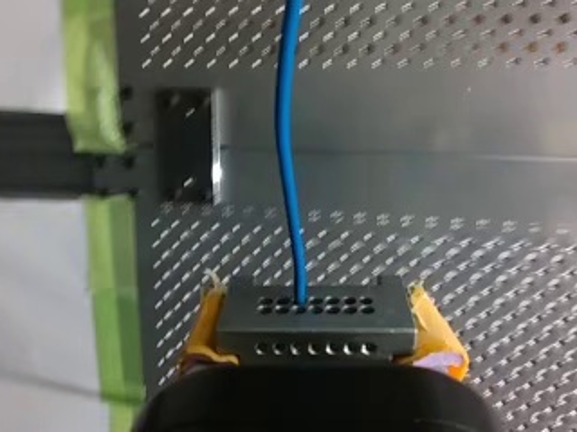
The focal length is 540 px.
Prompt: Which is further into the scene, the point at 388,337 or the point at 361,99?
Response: The point at 361,99

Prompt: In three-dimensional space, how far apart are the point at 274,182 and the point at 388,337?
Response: 37.1 cm

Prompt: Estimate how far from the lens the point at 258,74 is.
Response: 45.7 cm

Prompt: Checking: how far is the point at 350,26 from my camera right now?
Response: 43.0 cm

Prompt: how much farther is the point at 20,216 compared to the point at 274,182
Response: 8.1 cm

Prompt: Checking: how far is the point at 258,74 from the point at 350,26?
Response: 8.4 cm

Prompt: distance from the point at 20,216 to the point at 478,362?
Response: 45.8 cm

